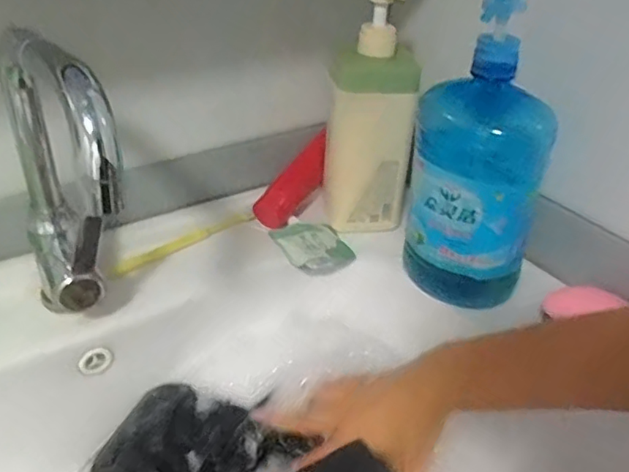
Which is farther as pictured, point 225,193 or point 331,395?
point 225,193

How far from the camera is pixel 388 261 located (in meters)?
0.606

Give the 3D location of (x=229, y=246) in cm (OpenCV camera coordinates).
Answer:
(-8.4, 1.0, 57.9)

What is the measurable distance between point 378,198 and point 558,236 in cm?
18.2

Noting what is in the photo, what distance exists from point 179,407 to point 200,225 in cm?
18.3

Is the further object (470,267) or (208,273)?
(208,273)

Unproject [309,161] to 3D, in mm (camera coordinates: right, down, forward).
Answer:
(-5, -80, 627)

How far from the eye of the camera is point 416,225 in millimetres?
530

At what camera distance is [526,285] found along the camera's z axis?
585 millimetres

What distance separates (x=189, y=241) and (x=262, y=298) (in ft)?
0.304

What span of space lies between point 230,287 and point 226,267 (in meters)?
0.021

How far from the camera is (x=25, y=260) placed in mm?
525

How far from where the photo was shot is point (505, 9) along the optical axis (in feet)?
1.381

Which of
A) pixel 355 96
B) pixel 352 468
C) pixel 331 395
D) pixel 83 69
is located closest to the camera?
pixel 83 69

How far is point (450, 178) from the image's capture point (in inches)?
18.44

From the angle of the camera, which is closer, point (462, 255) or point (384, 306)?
point (462, 255)

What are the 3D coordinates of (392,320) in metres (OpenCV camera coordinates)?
(0.079, 0.085, 0.583)

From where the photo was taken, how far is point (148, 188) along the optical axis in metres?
0.594

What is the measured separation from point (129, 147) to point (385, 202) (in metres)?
0.259

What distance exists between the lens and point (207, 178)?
2.034 feet

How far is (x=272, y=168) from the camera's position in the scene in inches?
25.88

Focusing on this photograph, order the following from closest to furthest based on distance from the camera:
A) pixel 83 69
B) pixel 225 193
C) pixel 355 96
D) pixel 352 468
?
pixel 83 69 < pixel 352 468 < pixel 355 96 < pixel 225 193

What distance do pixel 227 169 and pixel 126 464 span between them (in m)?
0.303
